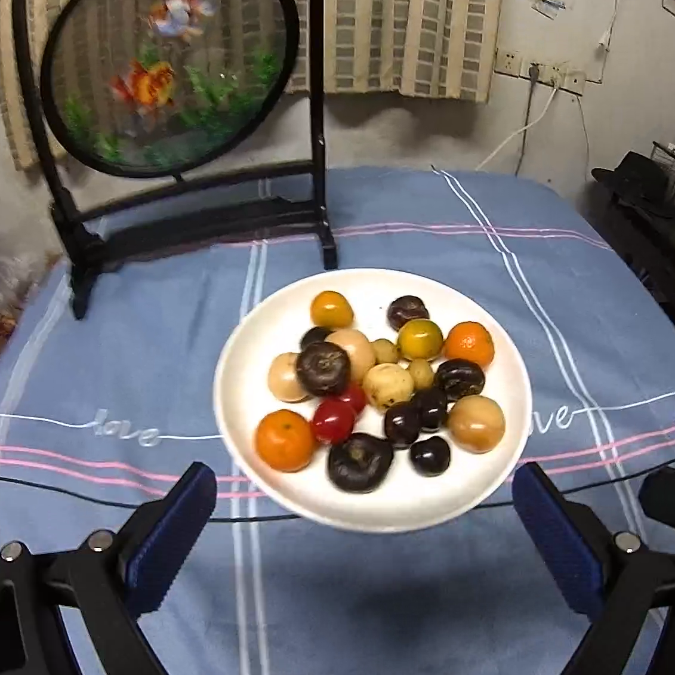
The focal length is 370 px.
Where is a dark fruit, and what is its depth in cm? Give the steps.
Location: (357, 464)
Edge pixels: (329, 453), (387, 472)
Size in pixels = sqrt((387 - 329)^2 + (472 - 453)^2) = 61 px
Actual size: about 4.3 cm
Depth = focal length * actual size / size in pixels = 370 * 4.3 / 61 = 26.1 cm
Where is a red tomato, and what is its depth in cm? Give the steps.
Location: (334, 418)
Edge pixels: (325, 442), (342, 400)
Size in pixels = sqrt((342 - 325)^2 + (442 - 400)^2) = 45 px
Actual size: about 3.1 cm
Depth = focal length * actual size / size in pixels = 370 * 3.1 / 45 = 25.5 cm
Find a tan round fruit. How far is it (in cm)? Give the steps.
Location: (361, 354)
Edge pixels: (340, 329), (367, 371)
Size in pixels = sqrt((367 - 340)^2 + (371 - 329)^2) = 50 px
Actual size: about 4.1 cm
Depth = focal length * actual size / size in pixels = 370 * 4.1 / 50 = 30.3 cm
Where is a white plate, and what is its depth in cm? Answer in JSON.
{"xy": [407, 502], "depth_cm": 24.7}
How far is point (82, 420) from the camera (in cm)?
27.5
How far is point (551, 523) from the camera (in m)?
0.083
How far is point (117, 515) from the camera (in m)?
0.225
